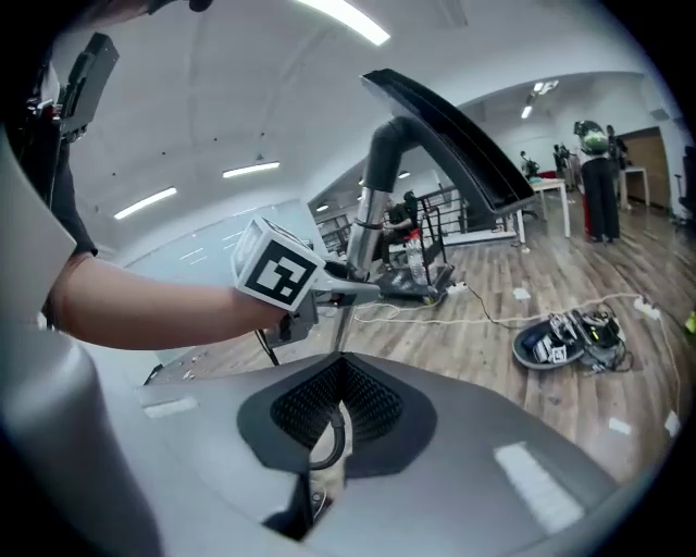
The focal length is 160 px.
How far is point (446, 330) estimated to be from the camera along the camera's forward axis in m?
1.091

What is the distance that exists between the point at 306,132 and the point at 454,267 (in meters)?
4.490

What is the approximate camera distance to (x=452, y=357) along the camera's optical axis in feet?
2.822

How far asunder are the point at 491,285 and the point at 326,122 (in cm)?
435.6

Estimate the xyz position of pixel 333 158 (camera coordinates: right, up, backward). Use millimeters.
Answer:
(-253, 2788, -3496)

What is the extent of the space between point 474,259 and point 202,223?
531.2cm

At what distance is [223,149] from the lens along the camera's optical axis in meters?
2.579

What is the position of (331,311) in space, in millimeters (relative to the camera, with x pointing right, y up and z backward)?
(-175, -517, -2216)

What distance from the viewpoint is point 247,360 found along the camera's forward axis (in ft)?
5.753

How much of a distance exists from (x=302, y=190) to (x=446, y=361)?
17.798 ft

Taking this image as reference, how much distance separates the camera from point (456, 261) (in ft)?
6.631

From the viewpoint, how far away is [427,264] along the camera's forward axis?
50.81 inches

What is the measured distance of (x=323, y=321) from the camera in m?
2.034

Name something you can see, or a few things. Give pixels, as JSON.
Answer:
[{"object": "thin black cord", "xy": [338, 437]}, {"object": "wand", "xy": [375, 207]}]

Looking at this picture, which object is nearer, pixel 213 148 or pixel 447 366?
pixel 447 366

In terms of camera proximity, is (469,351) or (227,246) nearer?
(469,351)

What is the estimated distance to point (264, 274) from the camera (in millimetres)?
135

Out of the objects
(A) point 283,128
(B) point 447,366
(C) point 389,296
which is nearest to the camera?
(B) point 447,366
